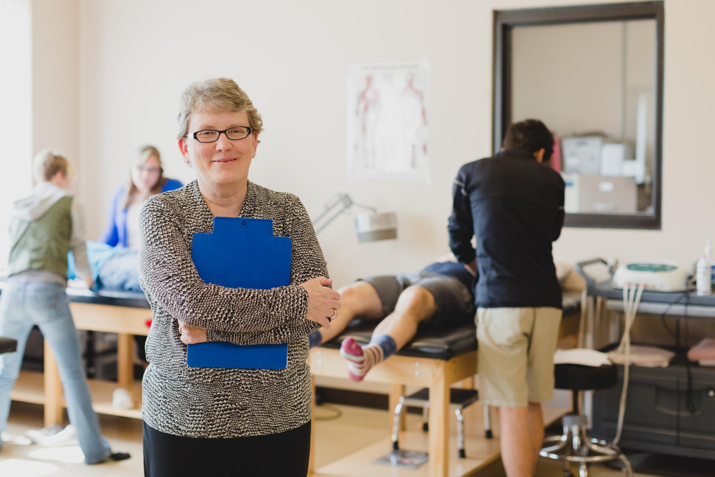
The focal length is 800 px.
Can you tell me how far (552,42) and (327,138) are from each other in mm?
1260

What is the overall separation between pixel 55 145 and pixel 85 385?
6.63 feet

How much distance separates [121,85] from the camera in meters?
4.82

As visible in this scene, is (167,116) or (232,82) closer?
(232,82)

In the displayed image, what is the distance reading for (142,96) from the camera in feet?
15.6

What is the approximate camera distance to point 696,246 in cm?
360

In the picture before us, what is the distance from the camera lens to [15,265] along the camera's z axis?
127 inches

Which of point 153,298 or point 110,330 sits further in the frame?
point 110,330

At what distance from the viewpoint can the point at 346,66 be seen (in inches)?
167

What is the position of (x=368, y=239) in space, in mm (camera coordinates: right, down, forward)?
(55, 5, 3988)

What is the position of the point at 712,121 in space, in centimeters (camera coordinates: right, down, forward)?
(158, -52, 356)

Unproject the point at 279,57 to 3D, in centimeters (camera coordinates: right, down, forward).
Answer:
(-43, -99, 439)

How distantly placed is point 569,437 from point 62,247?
2194mm

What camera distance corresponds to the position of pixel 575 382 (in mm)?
2979

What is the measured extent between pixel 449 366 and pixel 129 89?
2.96 meters

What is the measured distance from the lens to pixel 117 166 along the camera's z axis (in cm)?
486

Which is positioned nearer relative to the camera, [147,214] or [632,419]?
[147,214]

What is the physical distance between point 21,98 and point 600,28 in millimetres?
3188

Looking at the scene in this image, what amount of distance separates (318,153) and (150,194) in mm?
954

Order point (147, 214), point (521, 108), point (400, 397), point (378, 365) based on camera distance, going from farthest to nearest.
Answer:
1. point (521, 108)
2. point (400, 397)
3. point (378, 365)
4. point (147, 214)

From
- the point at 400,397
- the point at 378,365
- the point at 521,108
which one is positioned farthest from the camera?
the point at 521,108

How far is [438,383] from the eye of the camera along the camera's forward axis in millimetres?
2742

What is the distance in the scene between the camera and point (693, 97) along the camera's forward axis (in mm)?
3590
